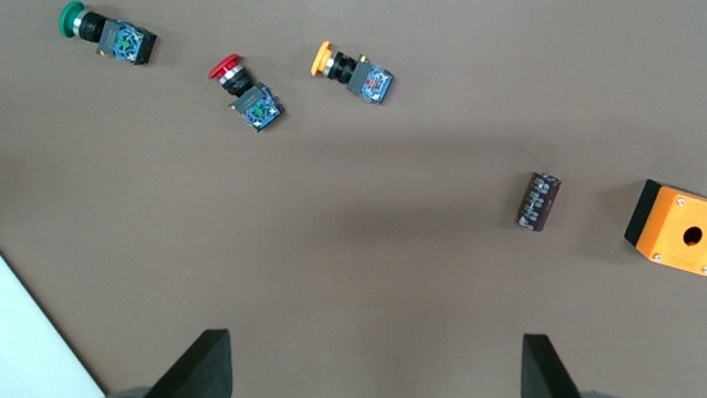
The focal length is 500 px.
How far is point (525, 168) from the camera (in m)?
0.557
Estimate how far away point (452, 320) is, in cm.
59.9
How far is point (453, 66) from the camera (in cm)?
52.9
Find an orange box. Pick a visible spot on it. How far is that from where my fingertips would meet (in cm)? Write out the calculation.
Where the fingertips would meet: pixel (381, 345), depth ≈ 16.4 cm
Orange box: pixel (680, 227), depth ≈ 51.4 cm
Ahead = object depth - fingertip depth = 51.4 - 16.4 = 35.0 cm
Right of the fingertips ≈ 28.9 cm
Down from the fingertips ≈ 0.6 cm
Distance = sqrt(ahead^2 + right^2 + down^2) = sqrt(35.0^2 + 28.9^2 + 0.6^2) = 45.4 cm
